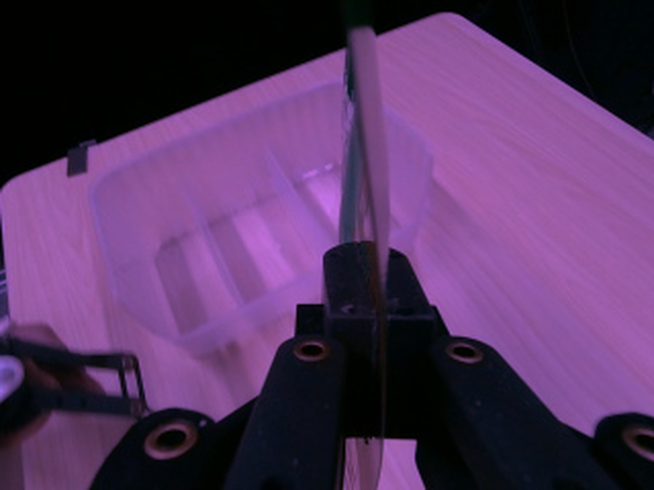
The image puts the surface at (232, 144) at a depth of 37.3 centimetres.
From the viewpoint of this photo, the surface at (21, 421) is 19.2 centimetres away.
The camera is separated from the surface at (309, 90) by 37.9 centimetres.
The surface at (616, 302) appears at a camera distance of 34.1 centimetres.
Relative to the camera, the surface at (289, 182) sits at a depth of 39.2 centimetres.
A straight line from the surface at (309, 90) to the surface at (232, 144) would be 8.0 centimetres long.
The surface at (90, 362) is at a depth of 20.7 centimetres.
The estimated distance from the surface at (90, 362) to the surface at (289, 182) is 22.9 centimetres.
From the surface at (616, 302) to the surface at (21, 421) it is 38.6 centimetres.
